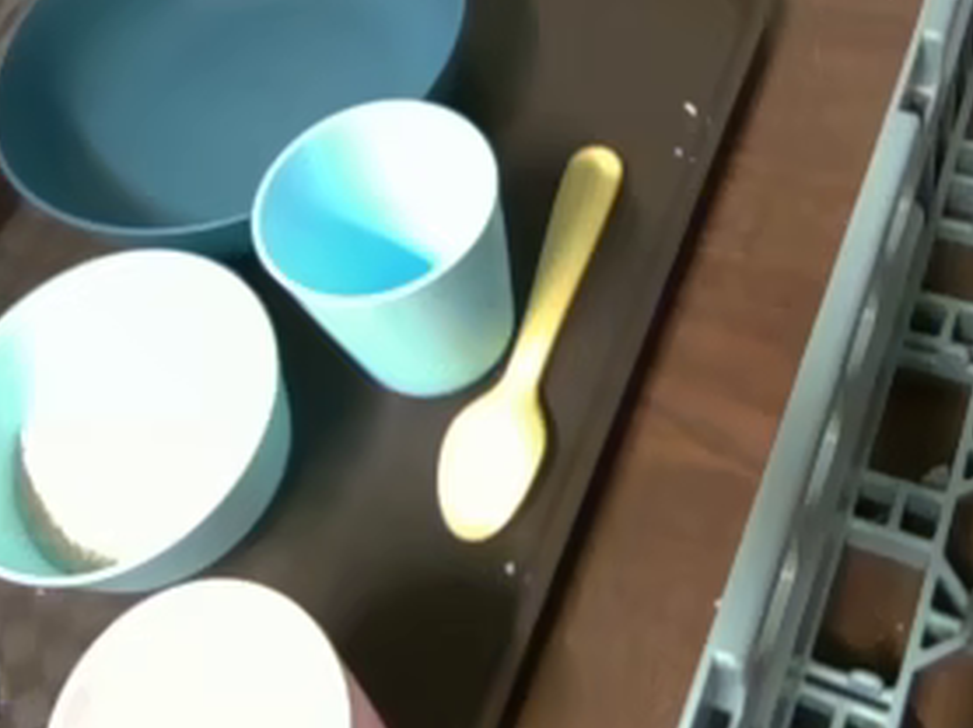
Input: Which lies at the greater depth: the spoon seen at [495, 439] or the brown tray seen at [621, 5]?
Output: the brown tray
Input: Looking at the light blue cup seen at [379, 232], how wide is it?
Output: 3.8 inches
